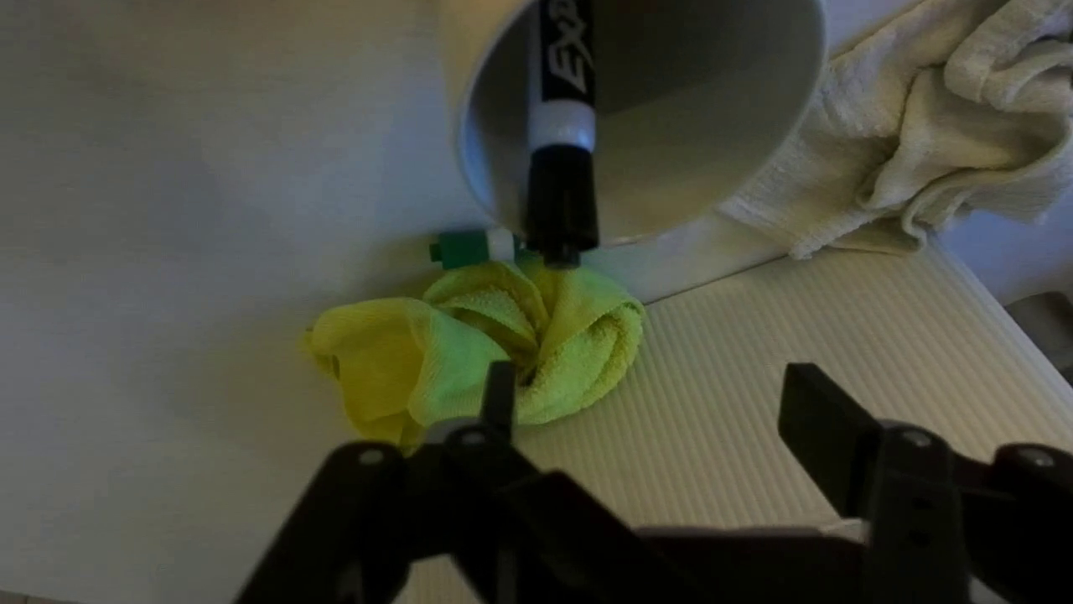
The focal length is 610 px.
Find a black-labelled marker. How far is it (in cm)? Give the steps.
Position in the image: (560, 204)
Opposite edges: (529, 134), (595, 134)
Apparent span = 595 − 529 = 66 px
True span ≈ 1.6 cm
Depth = focal length × true span ÷ apparent span = 610 × 1.6 ÷ 66 = 14.8 cm
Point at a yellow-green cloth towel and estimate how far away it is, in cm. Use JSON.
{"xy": [407, 349], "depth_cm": 30.3}
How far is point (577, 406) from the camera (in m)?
0.337
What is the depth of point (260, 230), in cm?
27.7
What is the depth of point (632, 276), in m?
0.369
